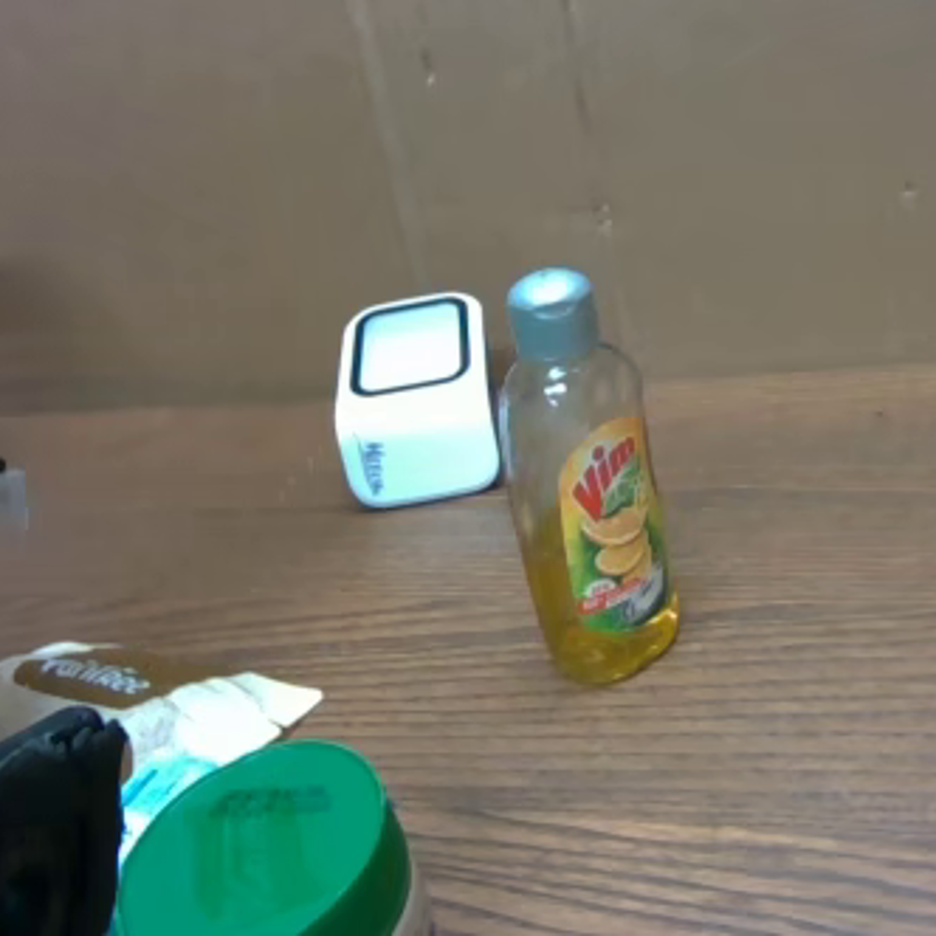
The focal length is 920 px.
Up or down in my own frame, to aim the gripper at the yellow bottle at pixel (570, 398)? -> down
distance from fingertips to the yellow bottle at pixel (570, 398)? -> 240 mm
